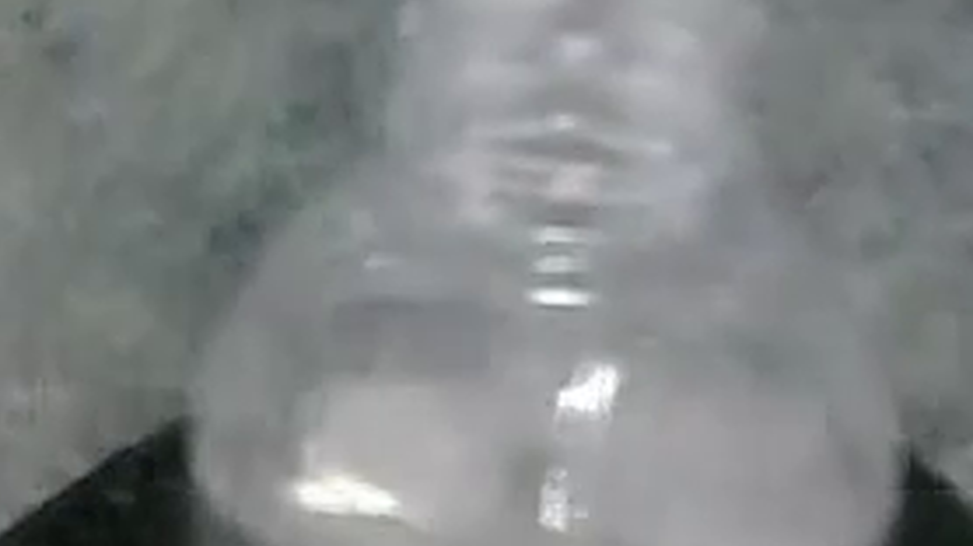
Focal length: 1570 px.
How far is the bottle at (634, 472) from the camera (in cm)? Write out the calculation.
True size: about 5.1 cm
Opposite edges: (193, 456), (896, 482)
Apparent size = sqrt((896 - 193)^2 + (482 - 456)^2) = 703 px
Depth = focal length * true size / apparent size = 1570 * 5.1 / 703 = 11.4 cm
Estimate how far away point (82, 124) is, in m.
0.11
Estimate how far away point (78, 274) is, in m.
0.12
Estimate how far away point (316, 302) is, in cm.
10.9
